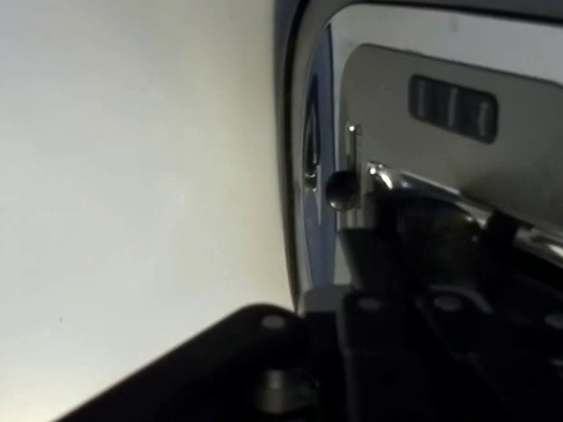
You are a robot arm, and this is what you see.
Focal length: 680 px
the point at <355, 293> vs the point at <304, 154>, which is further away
point at <304, 154>

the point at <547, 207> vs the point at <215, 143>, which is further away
point at <215, 143>

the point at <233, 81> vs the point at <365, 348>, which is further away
point at <233, 81>

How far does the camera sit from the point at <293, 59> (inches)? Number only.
10.0

